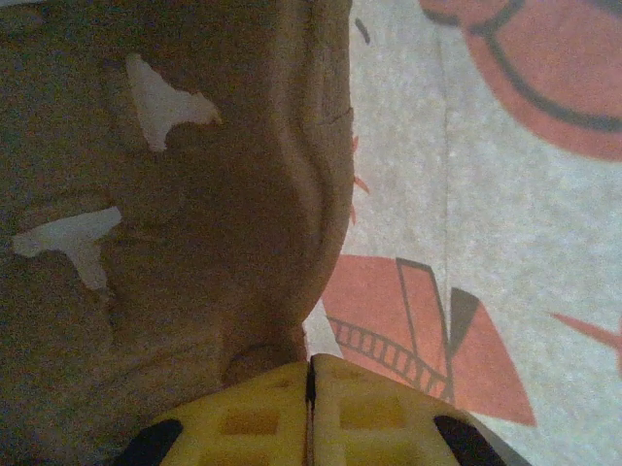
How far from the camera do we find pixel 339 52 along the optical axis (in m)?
0.094

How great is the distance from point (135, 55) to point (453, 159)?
0.332 feet

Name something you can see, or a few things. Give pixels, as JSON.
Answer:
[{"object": "brown pulp cup carrier", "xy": [175, 243]}]

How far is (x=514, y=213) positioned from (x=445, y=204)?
3.1cm

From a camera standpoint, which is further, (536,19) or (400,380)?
(400,380)

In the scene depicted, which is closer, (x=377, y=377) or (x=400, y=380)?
(x=377, y=377)

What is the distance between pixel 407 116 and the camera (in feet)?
0.396

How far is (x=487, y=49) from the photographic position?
0.398 ft

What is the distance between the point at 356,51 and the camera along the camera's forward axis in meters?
0.110

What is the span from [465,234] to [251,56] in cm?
10.1

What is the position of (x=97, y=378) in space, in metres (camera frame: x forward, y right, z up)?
(0.074, -0.041, -0.028)

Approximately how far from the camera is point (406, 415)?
64 millimetres

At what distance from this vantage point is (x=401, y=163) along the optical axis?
0.126 metres

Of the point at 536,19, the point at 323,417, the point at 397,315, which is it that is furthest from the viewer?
the point at 397,315

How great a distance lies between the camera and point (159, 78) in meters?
0.088

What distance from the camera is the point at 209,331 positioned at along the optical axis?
87 millimetres

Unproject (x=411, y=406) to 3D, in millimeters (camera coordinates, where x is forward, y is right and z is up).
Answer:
(66, 18, -30)

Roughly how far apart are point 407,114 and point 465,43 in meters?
0.028
